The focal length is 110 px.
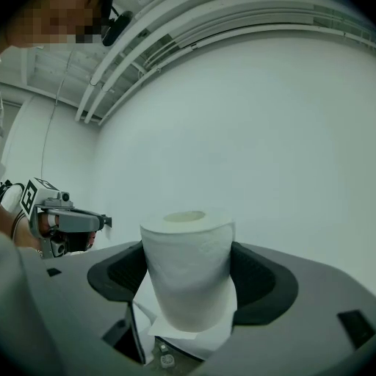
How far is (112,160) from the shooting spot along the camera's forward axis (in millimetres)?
1011

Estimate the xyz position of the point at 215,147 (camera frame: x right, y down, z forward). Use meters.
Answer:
(0.122, -0.177, 0.467)

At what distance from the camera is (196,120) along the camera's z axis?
537 millimetres

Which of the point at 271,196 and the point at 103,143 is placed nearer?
the point at 271,196

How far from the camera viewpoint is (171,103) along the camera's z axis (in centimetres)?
66.4

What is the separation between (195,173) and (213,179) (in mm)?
92

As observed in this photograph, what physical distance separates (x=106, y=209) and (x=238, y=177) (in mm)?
1174

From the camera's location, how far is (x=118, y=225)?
79.6 centimetres

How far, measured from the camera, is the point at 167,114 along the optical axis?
660 mm

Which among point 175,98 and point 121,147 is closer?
point 175,98

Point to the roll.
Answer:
(187, 268)

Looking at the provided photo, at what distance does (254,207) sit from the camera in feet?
1.195

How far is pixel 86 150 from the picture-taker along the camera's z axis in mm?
1483

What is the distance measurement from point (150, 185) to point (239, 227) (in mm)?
516

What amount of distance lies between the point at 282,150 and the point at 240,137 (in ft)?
0.572

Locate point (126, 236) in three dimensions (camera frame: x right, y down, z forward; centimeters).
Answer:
(-45.3, 36.4, 72.1)

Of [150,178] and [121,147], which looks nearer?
[150,178]

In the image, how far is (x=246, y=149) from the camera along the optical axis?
1.313ft
